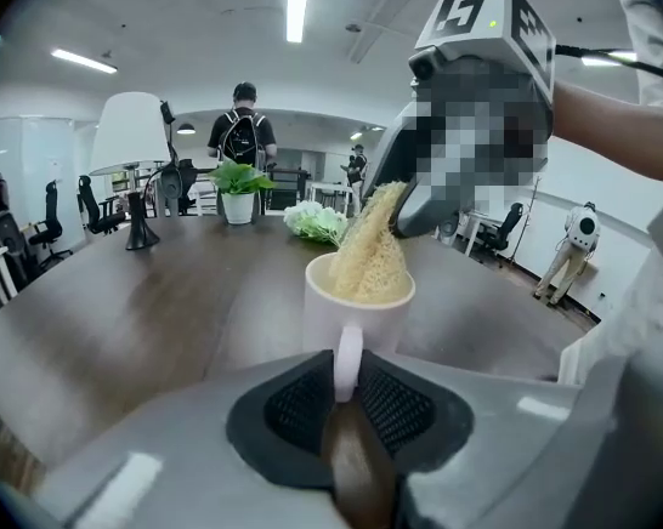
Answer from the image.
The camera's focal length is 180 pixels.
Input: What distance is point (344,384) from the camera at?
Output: 9.6 cm
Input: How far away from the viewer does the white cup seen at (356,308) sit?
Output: 11.2 cm
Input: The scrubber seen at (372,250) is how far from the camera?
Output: 11.7 cm
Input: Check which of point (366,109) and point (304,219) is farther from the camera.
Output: point (366,109)
